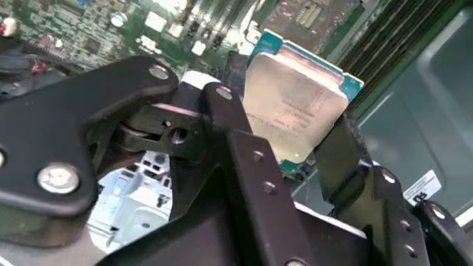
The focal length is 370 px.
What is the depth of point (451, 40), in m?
0.266
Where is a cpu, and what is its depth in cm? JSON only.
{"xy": [296, 105], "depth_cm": 14.5}
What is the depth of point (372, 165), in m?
0.126
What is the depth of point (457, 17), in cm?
26.5
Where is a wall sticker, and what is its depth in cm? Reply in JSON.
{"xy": [423, 183], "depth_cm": 21.9}
